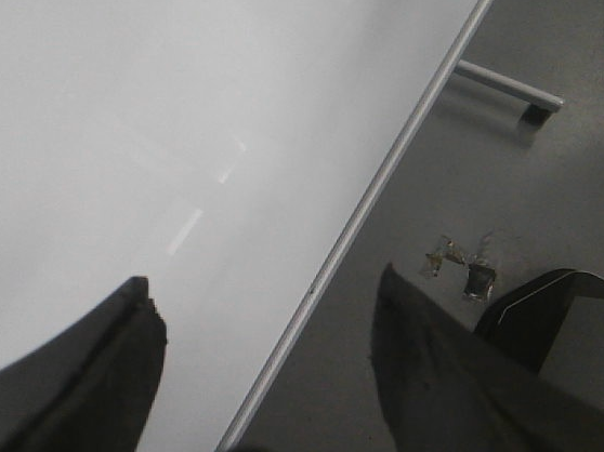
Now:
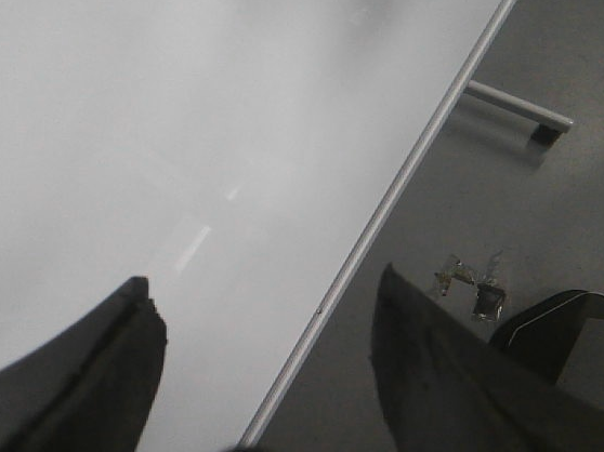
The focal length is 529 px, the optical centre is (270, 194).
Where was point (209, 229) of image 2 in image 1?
[199, 213]
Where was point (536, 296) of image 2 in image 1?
[525, 276]
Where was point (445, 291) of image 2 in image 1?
[436, 271]
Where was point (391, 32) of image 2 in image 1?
[381, 12]
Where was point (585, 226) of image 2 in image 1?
[574, 206]
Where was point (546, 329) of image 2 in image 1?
[535, 307]
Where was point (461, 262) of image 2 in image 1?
[452, 242]
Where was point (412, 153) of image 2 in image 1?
[403, 134]
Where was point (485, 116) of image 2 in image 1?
[476, 96]
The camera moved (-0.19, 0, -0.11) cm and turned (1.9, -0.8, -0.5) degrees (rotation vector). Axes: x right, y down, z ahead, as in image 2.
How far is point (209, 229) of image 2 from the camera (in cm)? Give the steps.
Match in image 1: (199, 213)
Lens distortion: small
Without the rotation = (199, 213) rotated by (-1.9, 0.8, 0.5) degrees = (206, 230)
Parallax in x = 206 − 209 = -3 px, too small to triangulate
Depth ≈ 35.1 cm
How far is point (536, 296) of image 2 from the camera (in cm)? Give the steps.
Match in image 1: (525, 276)
Lens distortion: small
Without the rotation = (525, 276) rotated by (-1.9, 0.8, 0.5) degrees = (535, 297)
Parallax in x = 535 − 536 = -1 px, too small to triangulate
Depth ≈ 99.9 cm
